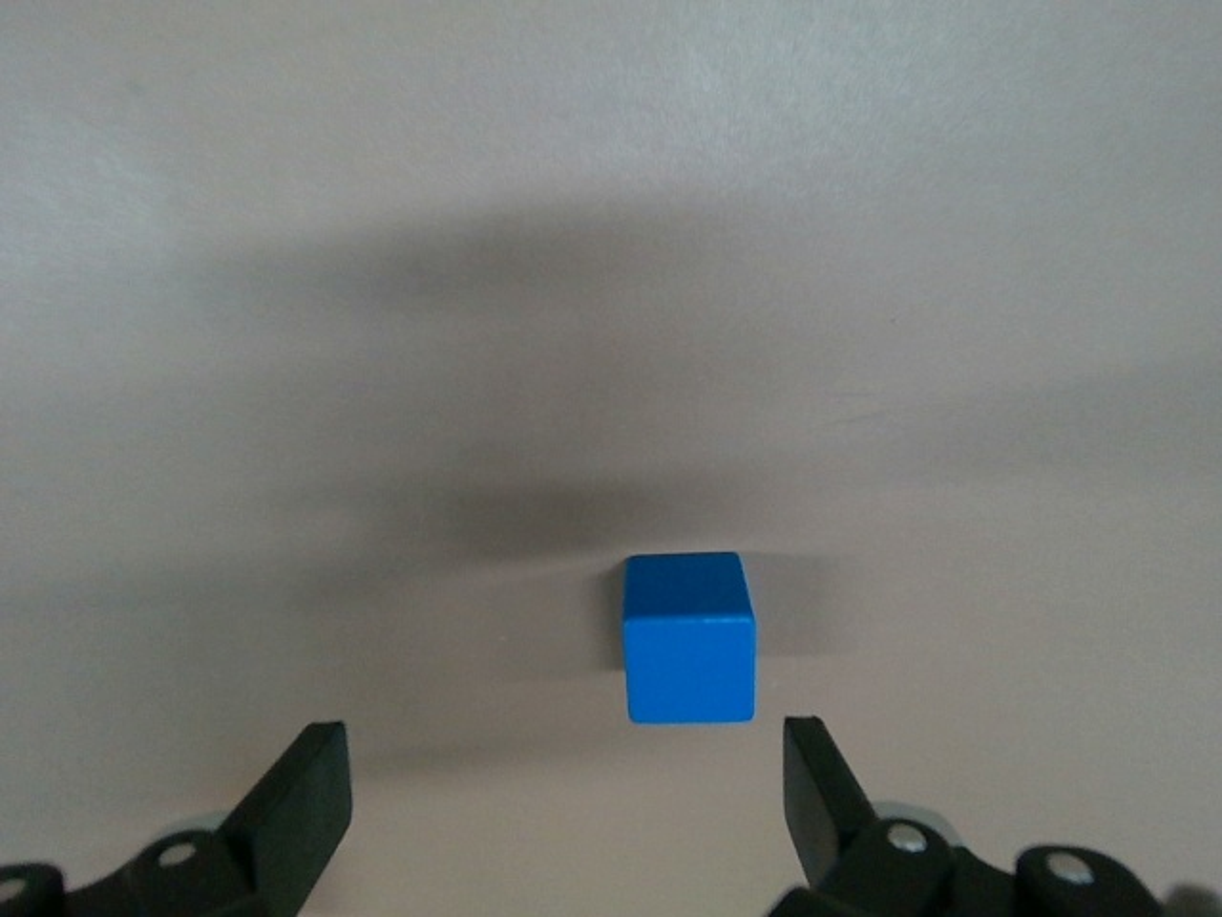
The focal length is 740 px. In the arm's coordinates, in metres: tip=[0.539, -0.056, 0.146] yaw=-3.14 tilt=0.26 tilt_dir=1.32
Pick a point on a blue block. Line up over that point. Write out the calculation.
Blue block: pixel (688, 639)
Where the gripper would land: (609, 475)
Error right in the image ≈ 0.032 m
Error up in the image ≈ -0.045 m
Image right, in the arm's axes = (cos(yaw), sin(yaw)) = (cos(-3.14), sin(-3.14)) = (-1.000, -0.002)
Image up, in the arm's axes = (-sin(yaw), cos(yaw)) = (0.002, -1.000)
Move = error right · image right + error up · image up = 0.032 · (-1.000, -0.002) + (-0.045) · (0.002, -1.000) = (-0.032, 0.045) m
Target = tip + move = (0.539, -0.056) + (-0.032, 0.045) = (0.507, -0.011) m
Distance to move = √((-0.032)² + 0.045²) = 0.055 m
Lined up before the move (within 0.02 m)? 0.055 ≥ 0.02, so no
